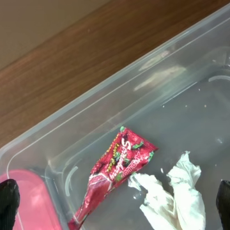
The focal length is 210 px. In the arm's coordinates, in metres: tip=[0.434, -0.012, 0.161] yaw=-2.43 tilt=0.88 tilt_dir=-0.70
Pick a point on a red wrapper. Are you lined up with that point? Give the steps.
Red wrapper: pixel (119, 160)
Spot straight below the gripper: (142, 202)
Error right in the picture ≈ -0.026 m
Error up in the picture ≈ 0.048 m
Picture right, in the arm's axes = (cos(yaw), sin(yaw)) = (cos(-2.43), sin(-2.43)) = (-0.757, -0.653)
Picture up, in the arm's axes = (-sin(yaw), cos(yaw)) = (0.653, -0.757)
Move = error right × picture right + error up × picture up = -0.026 × (-0.757, -0.653) + 0.048 × (0.653, -0.757) = (0.051, -0.019) m
Target = tip + move = (0.434, -0.012) + (0.051, -0.019) = (0.485, -0.031) m
Length of the move = √(0.051² + (-0.019)²) = 0.054 m
Lined up (within 0.02 m)? 0.054 ≥ 0.02, so no
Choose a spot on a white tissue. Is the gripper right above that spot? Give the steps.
White tissue: pixel (188, 202)
Spot straight below the gripper: (142, 202)
Error right in the picture ≈ 0.047 m
Error up in the picture ≈ 0.001 m
Picture right, in the arm's axes = (cos(yaw), sin(yaw)) = (cos(-2.43), sin(-2.43)) = (-0.757, -0.653)
Picture up, in the arm's axes = (-sin(yaw), cos(yaw)) = (0.653, -0.757)
Move = error right × picture right + error up × picture up = 0.047 × (-0.757, -0.653) + 0.001 × (0.653, -0.757) = (-0.035, -0.031) m
Target = tip + move = (0.434, -0.012) + (-0.035, -0.031) = (0.399, -0.043) m
Length of the move = √((-0.035)² + (-0.031)²) = 0.047 m
Lined up (within 0.02 m)? 0.047 ≥ 0.02, so no
